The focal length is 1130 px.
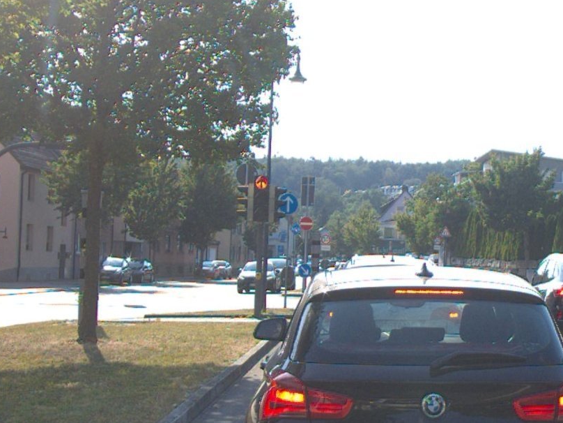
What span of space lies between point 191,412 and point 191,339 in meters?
9.71

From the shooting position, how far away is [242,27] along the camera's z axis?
1694 cm

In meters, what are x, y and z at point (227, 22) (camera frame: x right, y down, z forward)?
(-0.77, -2.61, 16.64)

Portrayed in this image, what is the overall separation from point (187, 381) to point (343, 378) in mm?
7840

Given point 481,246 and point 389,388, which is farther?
point 481,246

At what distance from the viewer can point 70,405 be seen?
415 inches

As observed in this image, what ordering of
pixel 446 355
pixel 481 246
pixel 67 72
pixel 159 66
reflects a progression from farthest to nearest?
pixel 481 246, pixel 67 72, pixel 159 66, pixel 446 355

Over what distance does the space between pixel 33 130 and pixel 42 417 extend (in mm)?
7141

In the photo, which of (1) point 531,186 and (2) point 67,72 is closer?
(2) point 67,72

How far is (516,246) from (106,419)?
5763 centimetres

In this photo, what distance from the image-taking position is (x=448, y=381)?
4740mm

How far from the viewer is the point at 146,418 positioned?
31.9ft

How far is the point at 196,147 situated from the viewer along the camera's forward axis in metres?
17.2

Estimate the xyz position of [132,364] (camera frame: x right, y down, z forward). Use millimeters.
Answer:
(-1912, 1874, 14689)

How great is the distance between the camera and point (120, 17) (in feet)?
53.2

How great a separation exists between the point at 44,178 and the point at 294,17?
5087 centimetres

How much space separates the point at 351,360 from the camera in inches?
193

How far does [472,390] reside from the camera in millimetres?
4800

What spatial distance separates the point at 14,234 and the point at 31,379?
50738 millimetres

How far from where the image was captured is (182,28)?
1517 cm

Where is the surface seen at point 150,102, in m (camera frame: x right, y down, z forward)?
(-1.77, -1.41, 15.63)

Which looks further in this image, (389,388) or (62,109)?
(62,109)

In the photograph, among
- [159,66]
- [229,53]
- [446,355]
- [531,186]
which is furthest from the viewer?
[531,186]
